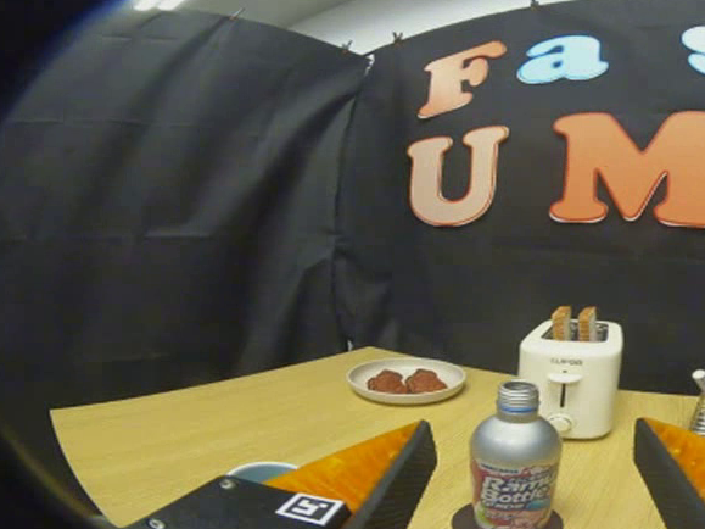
<question>How much is the distance from the point at column 704, row 419 to the point at column 670, row 363 (inches)?</question>
<answer>10.2 inches</answer>
<question>Compare the point at column 682, row 216 with the point at column 564, row 418: which one is closer to the camera?</question>
<answer>The point at column 564, row 418</answer>
<question>Is the point at column 670, row 363 out past 9 inches from the camera? Return a boolean.</question>
<answer>True</answer>
<question>Which has the larger distance to the camera, the point at column 699, row 426 or the point at column 513, row 343?</question>
<answer>The point at column 513, row 343</answer>
